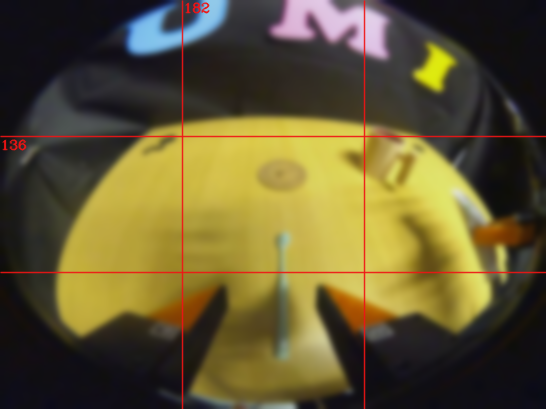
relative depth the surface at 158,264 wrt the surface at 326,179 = -0.135 metres
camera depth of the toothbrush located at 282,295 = 0.178 metres
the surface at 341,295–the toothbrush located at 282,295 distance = 0.080 metres
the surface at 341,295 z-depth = 0.118 metres
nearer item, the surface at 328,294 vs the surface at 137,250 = The surface at 328,294
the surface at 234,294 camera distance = 0.179 metres
